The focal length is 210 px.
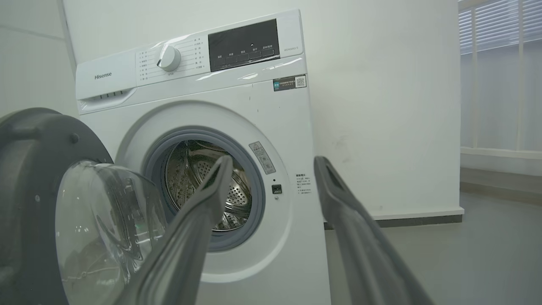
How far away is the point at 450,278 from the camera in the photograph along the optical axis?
70.2 centimetres

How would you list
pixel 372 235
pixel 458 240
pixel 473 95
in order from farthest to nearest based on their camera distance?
pixel 473 95 → pixel 458 240 → pixel 372 235

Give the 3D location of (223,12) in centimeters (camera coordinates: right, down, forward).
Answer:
(-20.6, -62.8, 94.4)

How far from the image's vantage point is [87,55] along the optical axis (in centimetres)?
110.1

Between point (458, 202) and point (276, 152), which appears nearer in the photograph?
point (276, 152)

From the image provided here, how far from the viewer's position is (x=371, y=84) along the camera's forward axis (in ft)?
3.010

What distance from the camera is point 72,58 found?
1.109 meters

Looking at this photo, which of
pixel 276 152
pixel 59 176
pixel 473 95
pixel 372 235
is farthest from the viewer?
pixel 473 95

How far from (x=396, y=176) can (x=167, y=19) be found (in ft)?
4.366

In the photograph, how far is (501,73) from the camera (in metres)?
1.126

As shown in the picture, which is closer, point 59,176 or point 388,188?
point 59,176

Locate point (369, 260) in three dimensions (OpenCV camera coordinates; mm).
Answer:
(30, 33, 62)

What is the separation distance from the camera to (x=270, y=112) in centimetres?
44.0

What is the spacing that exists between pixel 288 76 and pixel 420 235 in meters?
1.004

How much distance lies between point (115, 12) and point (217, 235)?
1.238 meters

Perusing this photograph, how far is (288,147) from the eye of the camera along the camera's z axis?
17.61 inches

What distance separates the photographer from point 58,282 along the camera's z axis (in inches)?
8.43

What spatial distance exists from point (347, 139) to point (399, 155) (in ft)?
0.816

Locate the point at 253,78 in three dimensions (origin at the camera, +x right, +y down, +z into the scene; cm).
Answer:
(-3.1, -15.1, 43.6)

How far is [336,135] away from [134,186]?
33.79 inches

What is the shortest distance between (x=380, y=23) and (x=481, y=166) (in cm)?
117.0

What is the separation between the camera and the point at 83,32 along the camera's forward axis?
3.581ft
